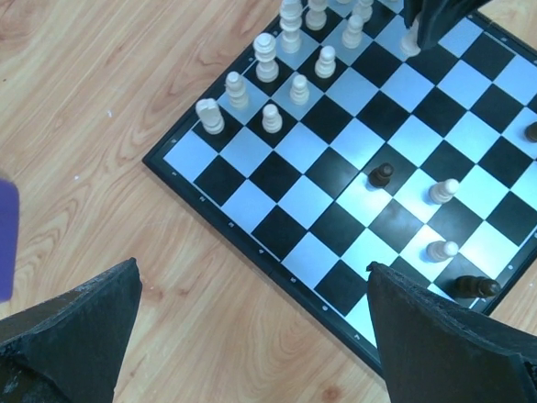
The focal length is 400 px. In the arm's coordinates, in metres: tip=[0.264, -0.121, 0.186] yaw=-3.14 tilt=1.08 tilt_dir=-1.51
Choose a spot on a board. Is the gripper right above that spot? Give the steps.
Board: pixel (431, 112)
Going straight down, the gripper lands at: (277, 285)
Error right in the picture ≈ 0.124 m
Error up in the picture ≈ 0.138 m
Picture right, in the arm's axes = (cos(yaw), sin(yaw)) = (cos(-3.14), sin(-3.14)) = (-1.000, -0.002)
Picture up, in the arm's axes = (-sin(yaw), cos(yaw)) = (0.002, -1.000)
Move = error right * picture right + error up * picture up = 0.124 * (-1.000, -0.002) + 0.138 * (0.002, -1.000) = (-0.124, -0.138) m
Target = tip + move = (0.264, -0.121) + (-0.124, -0.138) = (0.140, -0.259) m
Distance to move = sqrt((-0.124)^2 + (-0.138)^2) = 0.186 m
Lined up (within 0.02 m)? 0.186 >= 0.02, so no
